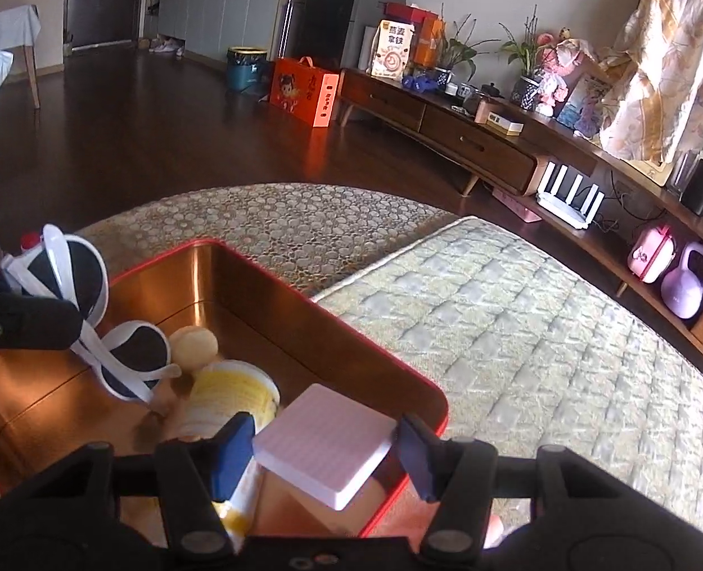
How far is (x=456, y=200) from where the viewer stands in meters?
1.742

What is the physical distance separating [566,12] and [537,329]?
1.800 m

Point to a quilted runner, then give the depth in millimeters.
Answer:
(534,345), 339 millimeters

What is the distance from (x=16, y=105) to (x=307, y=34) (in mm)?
2091

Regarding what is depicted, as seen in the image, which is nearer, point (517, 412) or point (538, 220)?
point (517, 412)

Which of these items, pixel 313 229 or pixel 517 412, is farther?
pixel 313 229

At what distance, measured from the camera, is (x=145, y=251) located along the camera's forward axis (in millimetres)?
334

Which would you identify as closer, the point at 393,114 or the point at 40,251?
the point at 40,251

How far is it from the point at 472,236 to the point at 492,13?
1.855 metres

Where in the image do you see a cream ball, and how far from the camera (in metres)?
(194, 345), 0.225 metres

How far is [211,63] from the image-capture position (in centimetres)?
297.4

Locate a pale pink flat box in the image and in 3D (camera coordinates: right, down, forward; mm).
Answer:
[329, 444], at (-7, 53, 133)

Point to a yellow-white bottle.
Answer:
[230, 402]

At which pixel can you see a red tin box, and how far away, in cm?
(427, 390), 19.7 cm

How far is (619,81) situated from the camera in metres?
1.248

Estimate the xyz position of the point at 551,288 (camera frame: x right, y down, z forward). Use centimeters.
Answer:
(21.0, -0.1, 40.3)

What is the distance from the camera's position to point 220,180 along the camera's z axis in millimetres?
1516

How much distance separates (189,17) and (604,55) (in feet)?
11.387

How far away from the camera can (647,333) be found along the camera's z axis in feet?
1.324

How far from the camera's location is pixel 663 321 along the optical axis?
1.258m

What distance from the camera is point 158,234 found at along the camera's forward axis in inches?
14.04

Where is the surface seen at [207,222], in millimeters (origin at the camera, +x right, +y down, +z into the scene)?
(-137, -62, 385)
